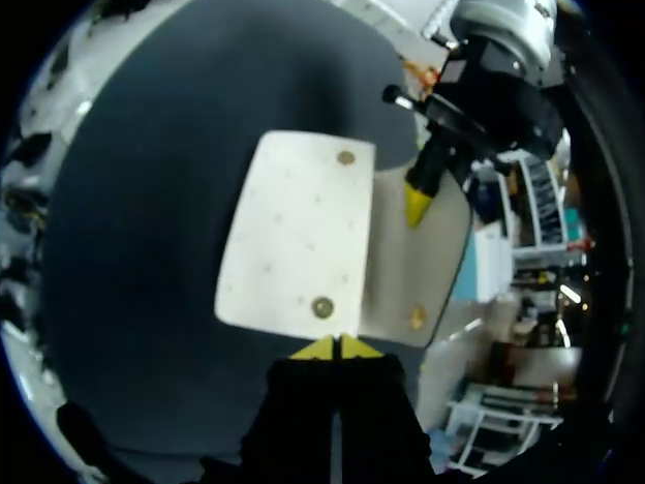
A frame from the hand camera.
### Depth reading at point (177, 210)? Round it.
Around 20cm.

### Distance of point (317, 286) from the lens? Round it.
Around 17cm.

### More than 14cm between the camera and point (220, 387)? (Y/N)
Y.

